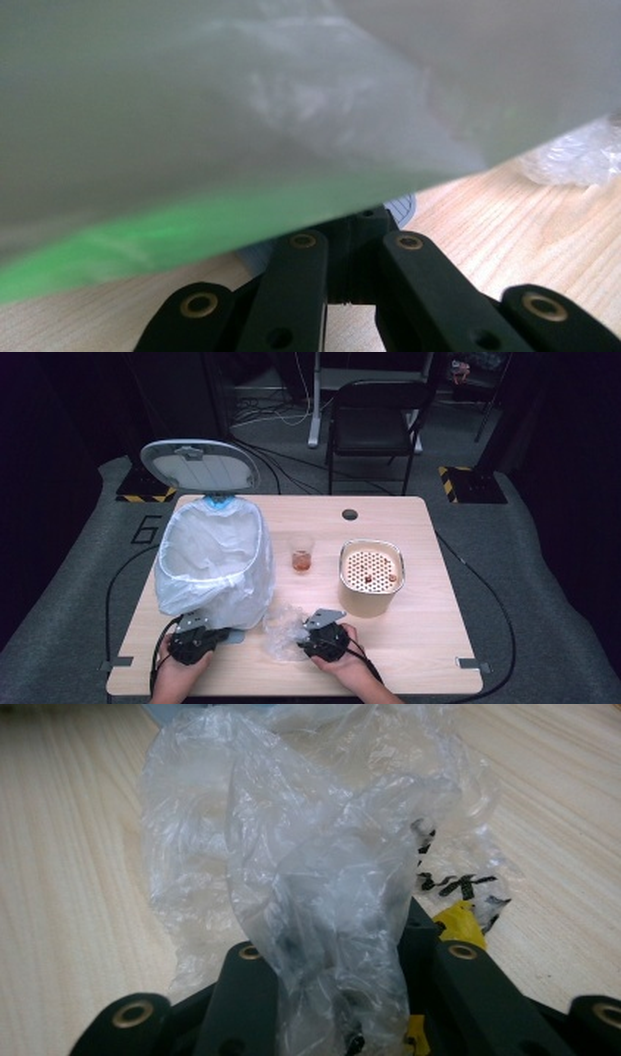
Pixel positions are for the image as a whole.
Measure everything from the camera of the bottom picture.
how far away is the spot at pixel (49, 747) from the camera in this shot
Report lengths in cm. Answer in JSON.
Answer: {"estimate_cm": 17.2}
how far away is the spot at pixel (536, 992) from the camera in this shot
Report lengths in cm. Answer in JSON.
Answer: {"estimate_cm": 9.9}
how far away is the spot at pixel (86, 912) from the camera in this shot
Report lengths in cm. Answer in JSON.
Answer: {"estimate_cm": 12.1}
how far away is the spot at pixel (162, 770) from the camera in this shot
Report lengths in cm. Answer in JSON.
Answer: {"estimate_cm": 13.5}
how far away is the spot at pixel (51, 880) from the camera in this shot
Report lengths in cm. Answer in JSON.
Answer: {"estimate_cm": 12.9}
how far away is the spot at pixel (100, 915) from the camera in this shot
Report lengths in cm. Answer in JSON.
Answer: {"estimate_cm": 12.0}
